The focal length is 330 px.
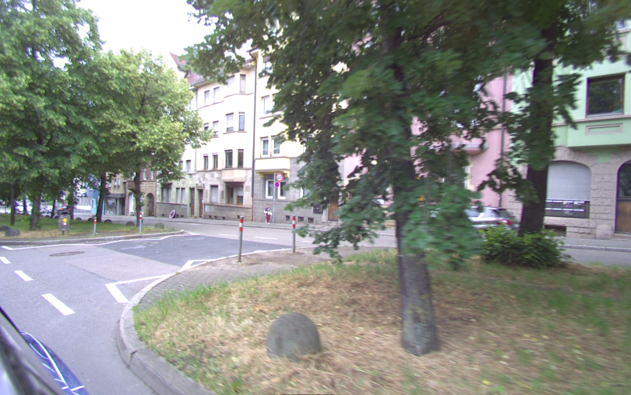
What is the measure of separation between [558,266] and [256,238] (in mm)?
11491

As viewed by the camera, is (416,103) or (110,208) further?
(110,208)

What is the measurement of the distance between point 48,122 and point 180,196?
23455 mm

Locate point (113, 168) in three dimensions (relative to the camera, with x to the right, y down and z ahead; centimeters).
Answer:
(-1194, -167, 1983)

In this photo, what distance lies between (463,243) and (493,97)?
870cm

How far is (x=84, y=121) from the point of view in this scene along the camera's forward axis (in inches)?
604

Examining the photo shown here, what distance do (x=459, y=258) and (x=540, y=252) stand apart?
1.90 m

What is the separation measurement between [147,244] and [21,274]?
18.5ft

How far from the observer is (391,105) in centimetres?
277

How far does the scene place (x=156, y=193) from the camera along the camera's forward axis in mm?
40727

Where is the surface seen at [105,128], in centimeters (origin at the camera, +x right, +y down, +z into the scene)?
(-1184, -379, 1899)

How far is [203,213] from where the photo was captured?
109 ft

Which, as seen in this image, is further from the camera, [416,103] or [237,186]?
[237,186]

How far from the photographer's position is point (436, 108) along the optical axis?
2.62 meters

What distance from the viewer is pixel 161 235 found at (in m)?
15.0

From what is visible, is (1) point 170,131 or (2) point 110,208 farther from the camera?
(2) point 110,208

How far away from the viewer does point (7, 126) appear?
1248 cm

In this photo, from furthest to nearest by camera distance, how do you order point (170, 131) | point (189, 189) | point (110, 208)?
point (110, 208) > point (189, 189) > point (170, 131)

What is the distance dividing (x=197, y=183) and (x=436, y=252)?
2973 centimetres

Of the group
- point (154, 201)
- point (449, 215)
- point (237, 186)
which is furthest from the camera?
point (154, 201)

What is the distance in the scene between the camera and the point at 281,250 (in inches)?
423

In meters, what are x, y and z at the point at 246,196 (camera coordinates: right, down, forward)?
(-5.56, -0.02, 28.69)

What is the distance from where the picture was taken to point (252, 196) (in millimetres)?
28028
